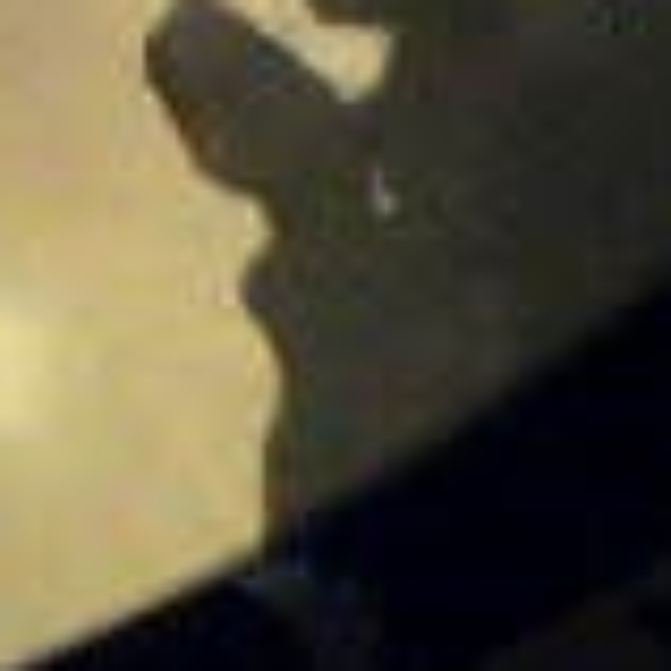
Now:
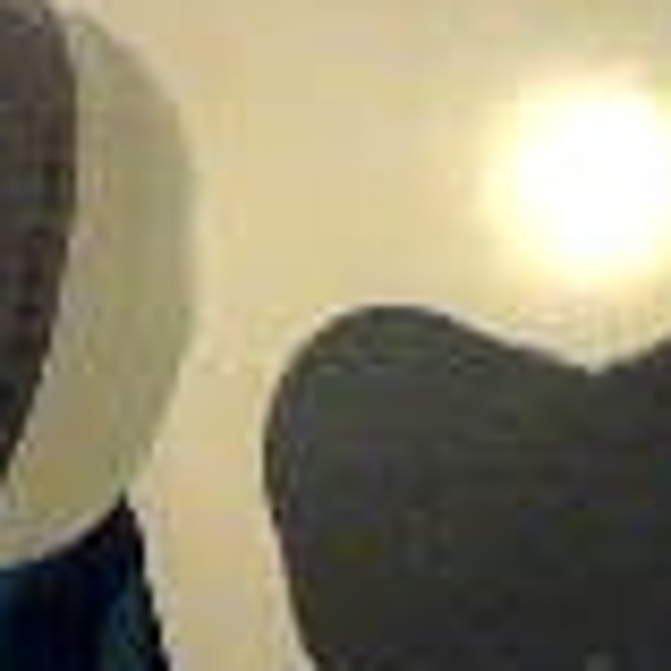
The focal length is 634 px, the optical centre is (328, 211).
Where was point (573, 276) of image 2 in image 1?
out of view
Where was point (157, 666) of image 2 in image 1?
out of view
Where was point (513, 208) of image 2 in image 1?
out of view
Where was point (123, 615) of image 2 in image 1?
out of view
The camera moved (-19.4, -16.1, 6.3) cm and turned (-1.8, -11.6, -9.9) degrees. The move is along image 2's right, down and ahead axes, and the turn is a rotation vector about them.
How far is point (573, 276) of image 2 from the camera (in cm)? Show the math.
Match in image 1: out of view, so can't triangulate
Depth by eye ~ 15.1 cm
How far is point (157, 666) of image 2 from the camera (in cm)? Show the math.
Match in image 1: out of view, so can't triangulate
Depth by eye ~ 17.8 cm
